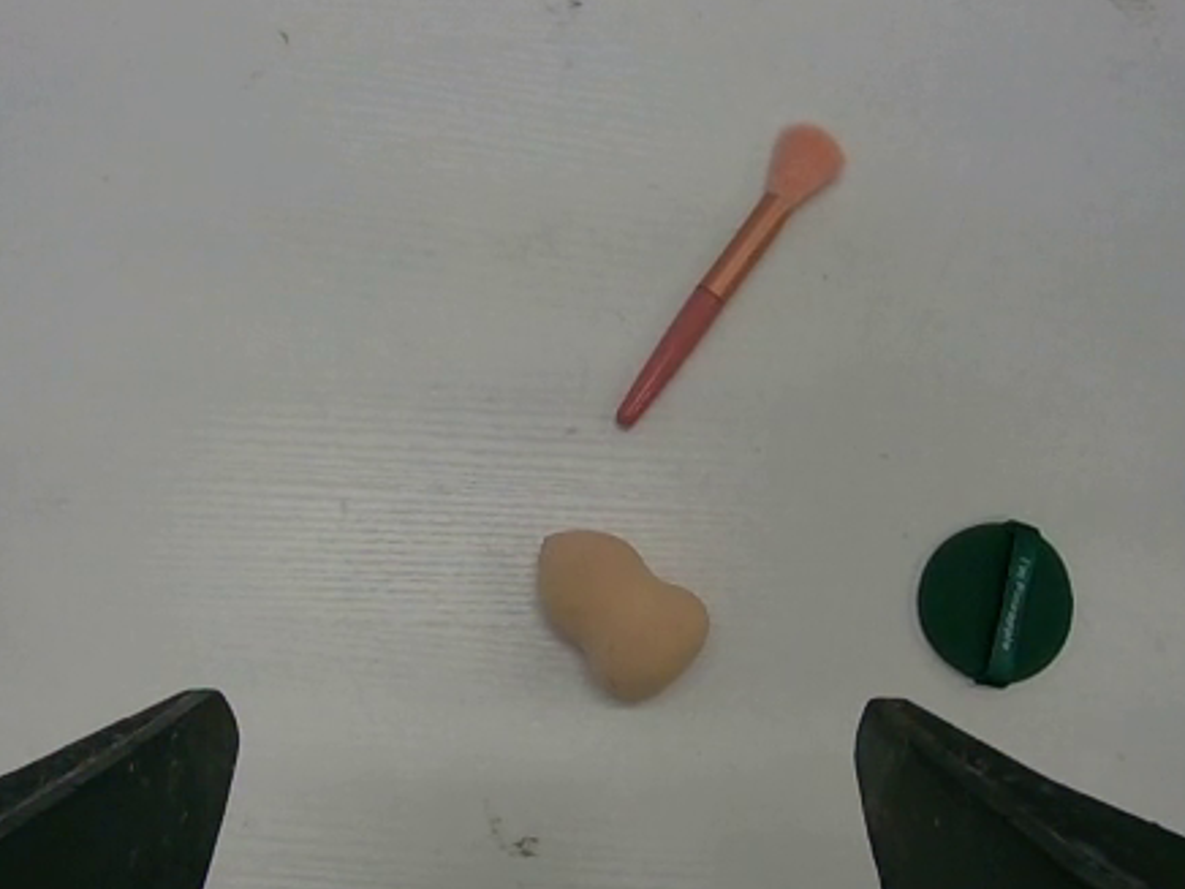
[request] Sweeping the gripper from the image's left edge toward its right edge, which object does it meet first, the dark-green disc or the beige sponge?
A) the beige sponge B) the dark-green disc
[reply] A)
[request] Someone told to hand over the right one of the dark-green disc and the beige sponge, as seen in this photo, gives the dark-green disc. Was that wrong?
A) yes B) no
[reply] B)
